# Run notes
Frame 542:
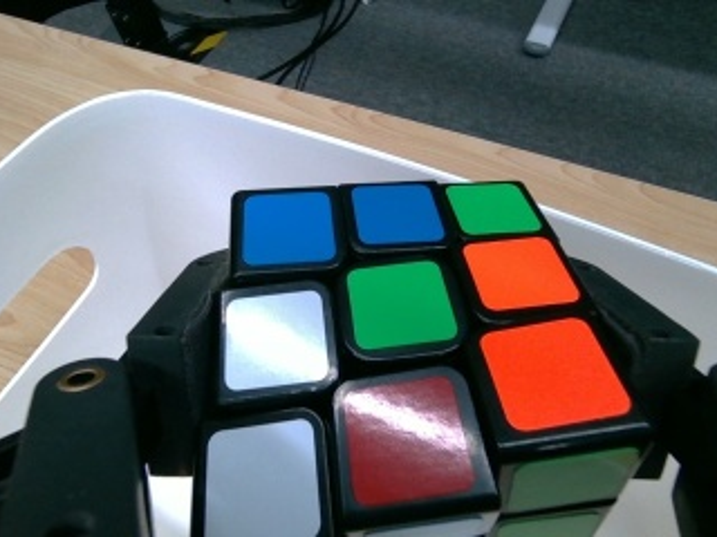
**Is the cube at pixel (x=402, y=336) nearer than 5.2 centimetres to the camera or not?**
No

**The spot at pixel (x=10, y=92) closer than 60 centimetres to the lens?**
Yes

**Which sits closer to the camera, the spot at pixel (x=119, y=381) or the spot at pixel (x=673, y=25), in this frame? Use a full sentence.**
Measured from the camera, the closer of the spot at pixel (x=119, y=381) and the spot at pixel (x=673, y=25) is the spot at pixel (x=119, y=381).

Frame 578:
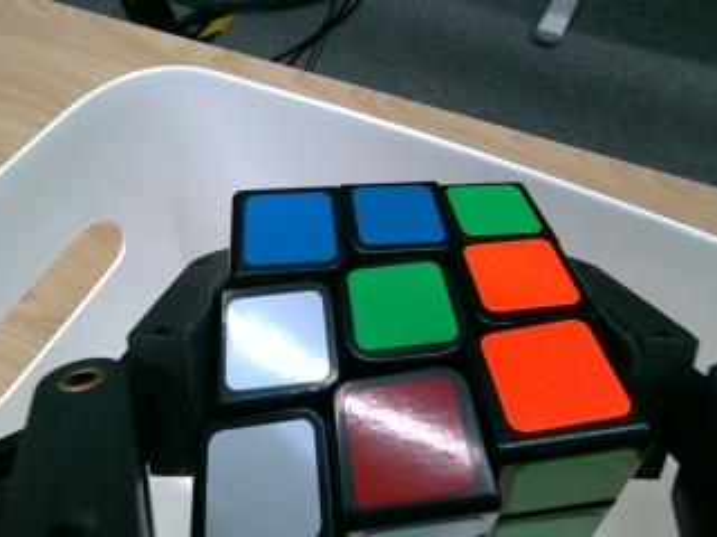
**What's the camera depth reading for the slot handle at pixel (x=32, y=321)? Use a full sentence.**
In this image, the depth of the slot handle at pixel (x=32, y=321) is roughly 28.3 centimetres.

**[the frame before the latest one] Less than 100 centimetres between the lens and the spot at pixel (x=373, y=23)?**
No

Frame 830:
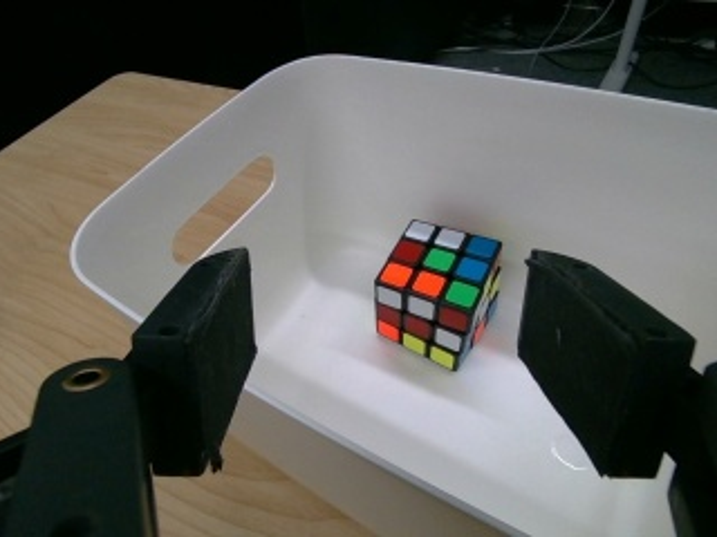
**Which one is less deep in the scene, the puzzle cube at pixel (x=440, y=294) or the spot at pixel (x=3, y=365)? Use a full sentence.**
Depth-wise, of the puzzle cube at pixel (x=440, y=294) and the spot at pixel (x=3, y=365), the nearer is the puzzle cube at pixel (x=440, y=294).

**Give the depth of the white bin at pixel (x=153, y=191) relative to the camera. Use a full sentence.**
From where the picture was taken, the white bin at pixel (x=153, y=191) is about 22.6 centimetres away.

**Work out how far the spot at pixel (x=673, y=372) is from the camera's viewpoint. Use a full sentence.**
In this image, the depth of the spot at pixel (x=673, y=372) is roughly 7.0 centimetres.

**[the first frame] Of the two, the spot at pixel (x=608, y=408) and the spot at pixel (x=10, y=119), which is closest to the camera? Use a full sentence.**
Of the spot at pixel (x=608, y=408) and the spot at pixel (x=10, y=119), the camera is closer to the spot at pixel (x=608, y=408).

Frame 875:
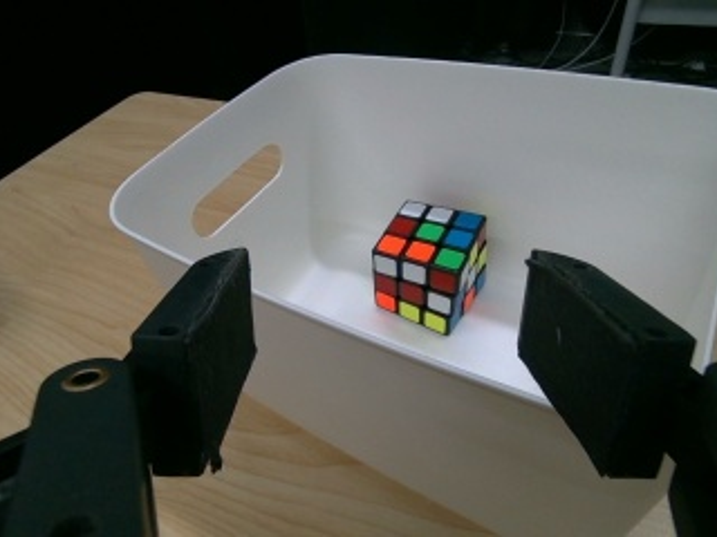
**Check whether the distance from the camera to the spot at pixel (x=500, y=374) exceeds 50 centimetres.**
No

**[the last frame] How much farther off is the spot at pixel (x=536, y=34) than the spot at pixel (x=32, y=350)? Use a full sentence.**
The range offset of the spot at pixel (x=536, y=34) beyond the spot at pixel (x=32, y=350) is 157.0 centimetres.

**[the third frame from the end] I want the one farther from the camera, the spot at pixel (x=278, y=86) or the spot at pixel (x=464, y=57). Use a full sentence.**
Given the spot at pixel (x=278, y=86) and the spot at pixel (x=464, y=57), the farther one from the lens is the spot at pixel (x=464, y=57).

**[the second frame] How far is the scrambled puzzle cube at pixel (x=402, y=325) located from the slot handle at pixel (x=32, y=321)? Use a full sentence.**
The vector from the scrambled puzzle cube at pixel (x=402, y=325) to the slot handle at pixel (x=32, y=321) has a length of 28.8 centimetres.

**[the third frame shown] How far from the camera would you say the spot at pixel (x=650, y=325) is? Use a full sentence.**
From where the picture was taken, the spot at pixel (x=650, y=325) is about 7.2 centimetres away.

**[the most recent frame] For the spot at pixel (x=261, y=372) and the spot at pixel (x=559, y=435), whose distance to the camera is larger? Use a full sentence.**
In terms of distance to the camera, between the spot at pixel (x=261, y=372) and the spot at pixel (x=559, y=435) the larger belongs to the spot at pixel (x=261, y=372).

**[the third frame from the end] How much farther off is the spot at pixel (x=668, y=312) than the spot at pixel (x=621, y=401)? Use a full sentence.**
Compared with the spot at pixel (x=621, y=401), the spot at pixel (x=668, y=312) is farther from the lens by 7.7 centimetres.

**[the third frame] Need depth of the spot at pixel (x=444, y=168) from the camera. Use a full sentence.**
Relative to the camera, the spot at pixel (x=444, y=168) sits at a depth of 28.1 centimetres.

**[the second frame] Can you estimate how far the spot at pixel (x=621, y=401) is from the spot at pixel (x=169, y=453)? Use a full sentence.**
Measured in 3D, the distance from the spot at pixel (x=169, y=453) to the spot at pixel (x=621, y=401) is 6.7 centimetres.

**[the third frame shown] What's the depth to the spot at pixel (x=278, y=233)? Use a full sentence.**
The distance from the camera to the spot at pixel (x=278, y=233) is 31.3 centimetres.

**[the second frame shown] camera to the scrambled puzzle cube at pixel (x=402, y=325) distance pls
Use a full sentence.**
The scrambled puzzle cube at pixel (x=402, y=325) has a depth from the camera of 7.8 centimetres.

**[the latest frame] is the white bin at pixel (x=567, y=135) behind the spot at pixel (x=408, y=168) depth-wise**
No

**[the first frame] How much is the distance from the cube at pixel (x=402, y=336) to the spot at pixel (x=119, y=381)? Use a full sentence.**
A string stretched from the cube at pixel (x=402, y=336) to the spot at pixel (x=119, y=381) would measure 4.1 centimetres.

